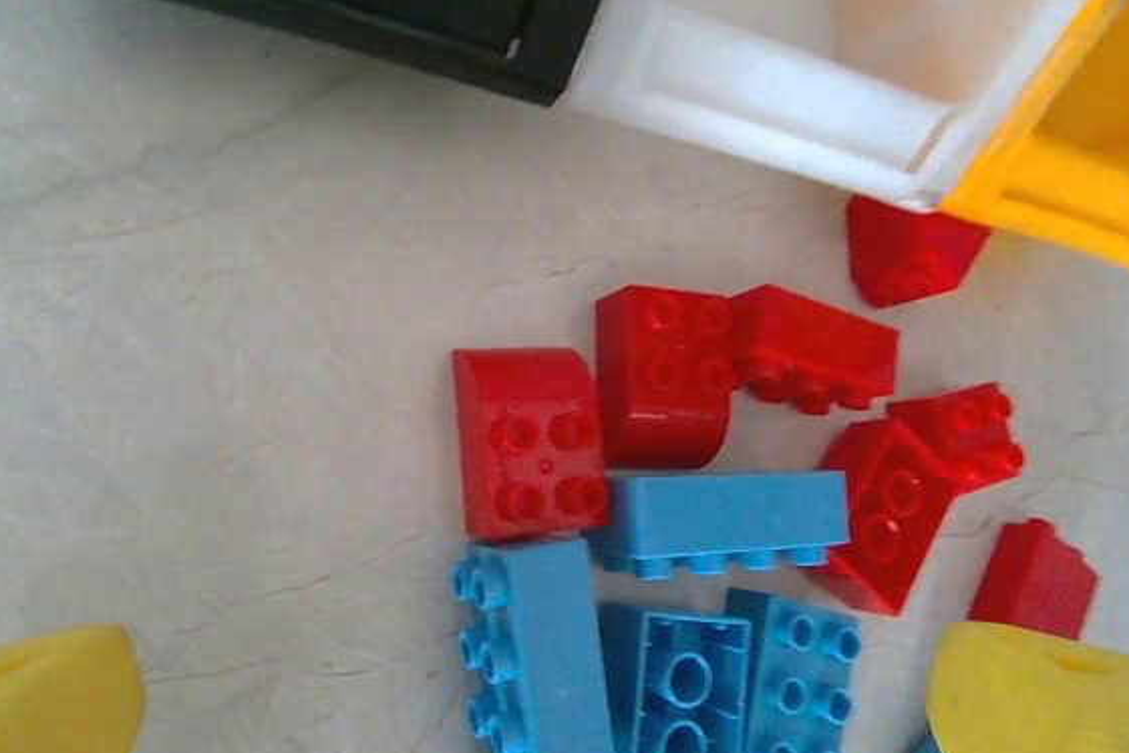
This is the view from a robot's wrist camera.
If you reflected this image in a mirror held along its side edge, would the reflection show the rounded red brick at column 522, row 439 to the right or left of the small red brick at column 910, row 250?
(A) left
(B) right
(B)
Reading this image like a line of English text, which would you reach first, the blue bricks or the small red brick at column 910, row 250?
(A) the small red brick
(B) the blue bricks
(B)
